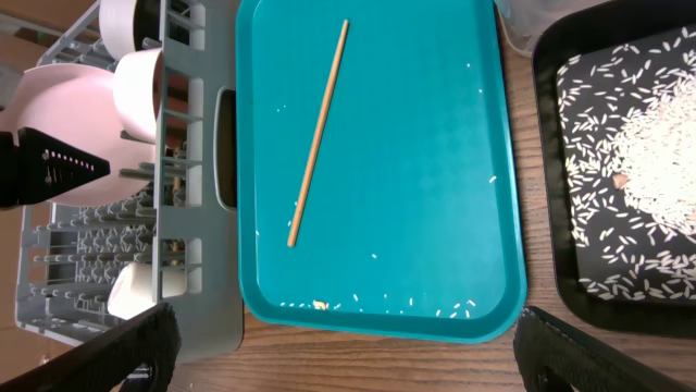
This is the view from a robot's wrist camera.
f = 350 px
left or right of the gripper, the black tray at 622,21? right
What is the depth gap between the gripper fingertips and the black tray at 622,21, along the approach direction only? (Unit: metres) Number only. 0.165
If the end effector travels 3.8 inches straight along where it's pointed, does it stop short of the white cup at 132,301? yes
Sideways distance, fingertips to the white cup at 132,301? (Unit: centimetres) left 22.2
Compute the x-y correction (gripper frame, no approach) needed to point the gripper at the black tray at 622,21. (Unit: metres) right 0.166 / up 0.078
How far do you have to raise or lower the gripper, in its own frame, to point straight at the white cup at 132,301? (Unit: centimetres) down 18.0
